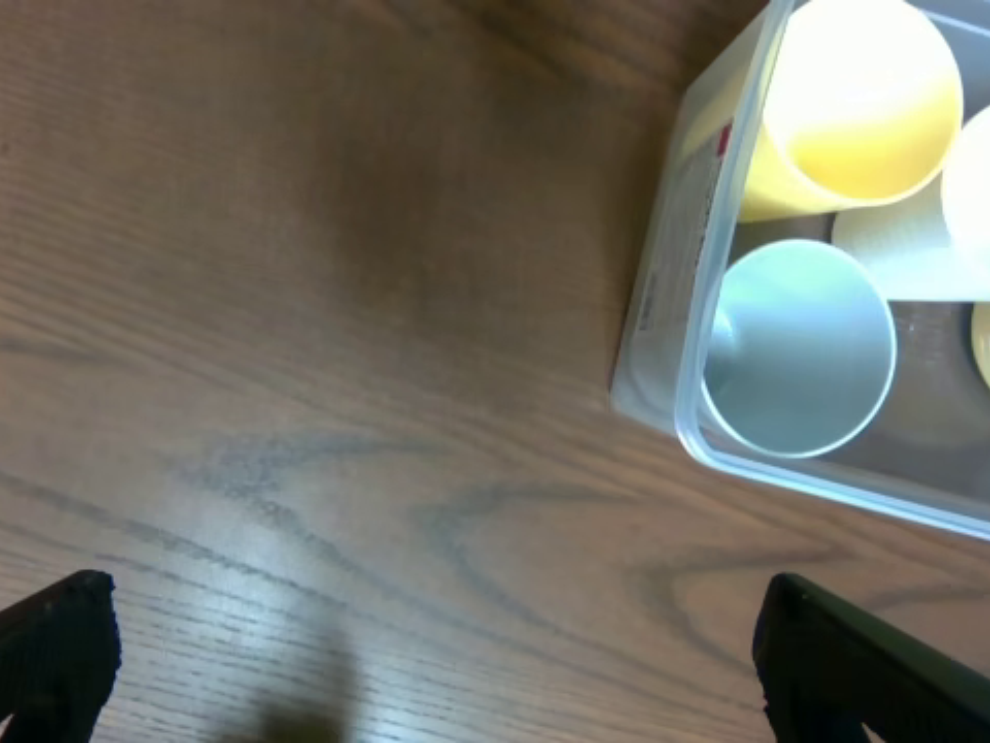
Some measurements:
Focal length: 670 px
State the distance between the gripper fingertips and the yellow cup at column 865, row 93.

27.1 centimeters.

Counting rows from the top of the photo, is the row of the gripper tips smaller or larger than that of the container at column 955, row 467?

The row number is larger for the gripper tips.

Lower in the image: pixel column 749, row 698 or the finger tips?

Pixel column 749, row 698 is lower in the image.

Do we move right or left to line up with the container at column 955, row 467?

Confirmed: right.

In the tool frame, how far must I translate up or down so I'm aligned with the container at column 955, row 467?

The up/down offset of the container at column 955, row 467 from the tool axis, in the gripper's frame, is 11.9 centimeters down.

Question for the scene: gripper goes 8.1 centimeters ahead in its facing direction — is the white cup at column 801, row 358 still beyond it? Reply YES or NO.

YES

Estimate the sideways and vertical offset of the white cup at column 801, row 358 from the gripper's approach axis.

To line the gripper up with the white cup at column 801, row 358 in its own frame, it should move 15.4 centimeters to the right and 4.3 centimeters down.

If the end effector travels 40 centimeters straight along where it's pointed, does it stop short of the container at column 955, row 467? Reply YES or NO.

NO

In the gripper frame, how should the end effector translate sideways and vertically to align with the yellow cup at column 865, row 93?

You'd move 16.8 centimeters to the right and 5.6 centimeters up.

